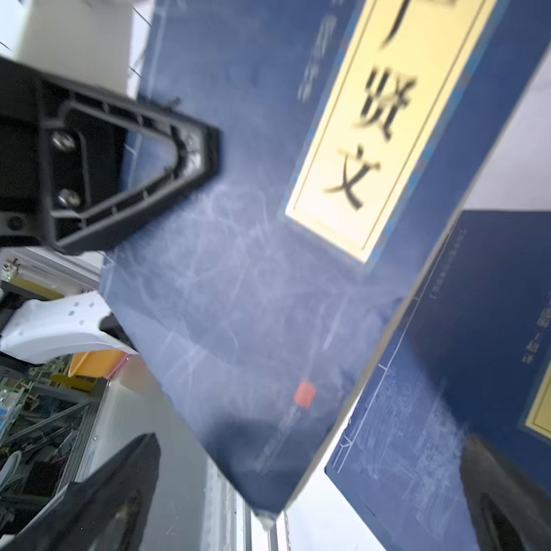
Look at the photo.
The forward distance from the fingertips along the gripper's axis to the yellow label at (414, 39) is 24 mm.
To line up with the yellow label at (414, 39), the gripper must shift right.
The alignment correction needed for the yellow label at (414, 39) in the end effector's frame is 24 mm right and 102 mm up.
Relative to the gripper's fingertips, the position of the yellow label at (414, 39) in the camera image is higher.
